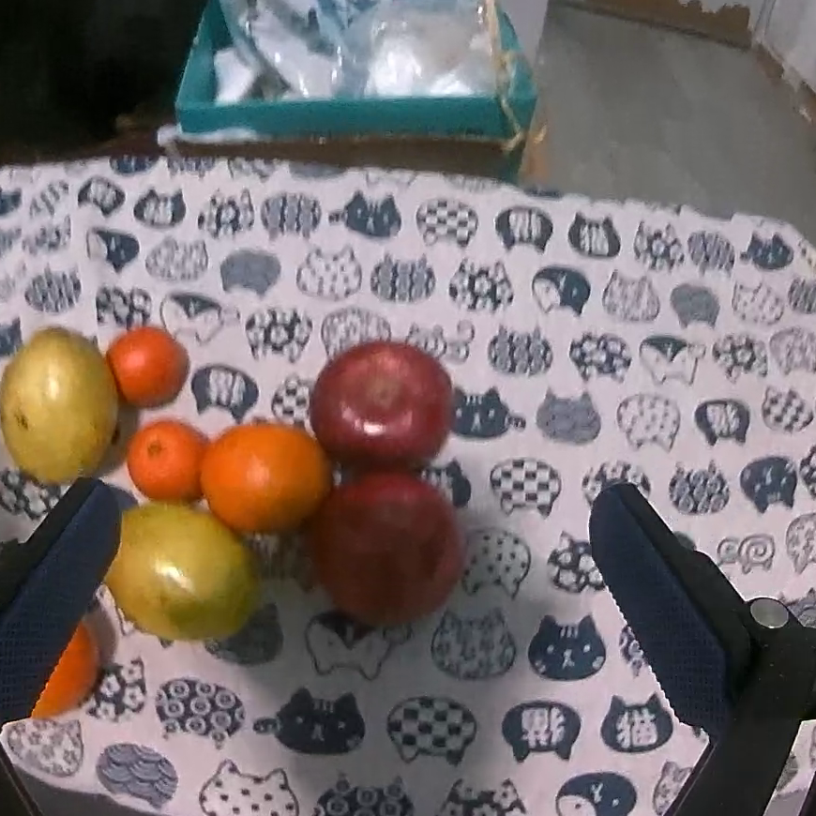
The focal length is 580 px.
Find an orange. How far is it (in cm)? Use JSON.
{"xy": [265, 476], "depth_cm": 24.7}
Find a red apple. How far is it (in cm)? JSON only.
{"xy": [385, 539], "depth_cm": 22.7}
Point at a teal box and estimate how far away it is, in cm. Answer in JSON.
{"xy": [343, 116], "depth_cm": 51.2}
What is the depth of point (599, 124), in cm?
108.3
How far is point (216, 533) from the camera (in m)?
0.24
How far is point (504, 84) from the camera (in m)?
0.49
